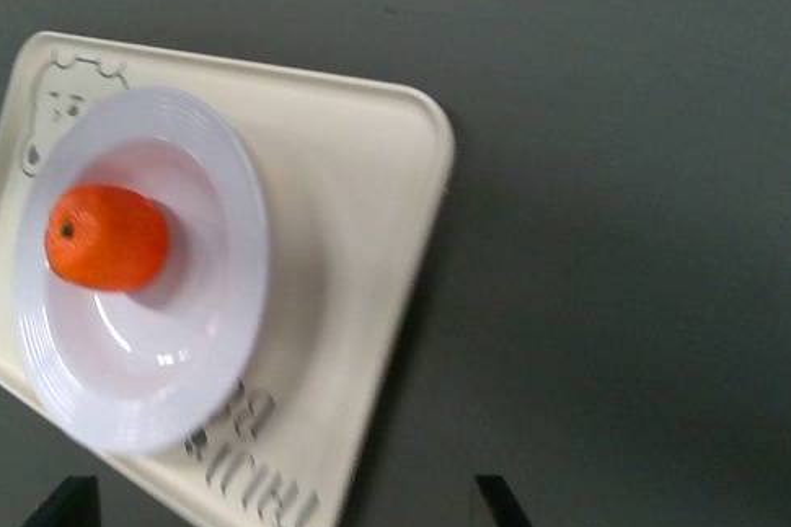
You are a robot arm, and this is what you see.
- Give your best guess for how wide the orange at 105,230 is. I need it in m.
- Around 0.07 m.
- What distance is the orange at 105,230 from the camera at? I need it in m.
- Around 0.36 m.
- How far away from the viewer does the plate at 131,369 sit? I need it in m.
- Around 0.39 m.
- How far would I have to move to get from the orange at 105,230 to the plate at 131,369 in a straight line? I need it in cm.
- Around 9 cm.
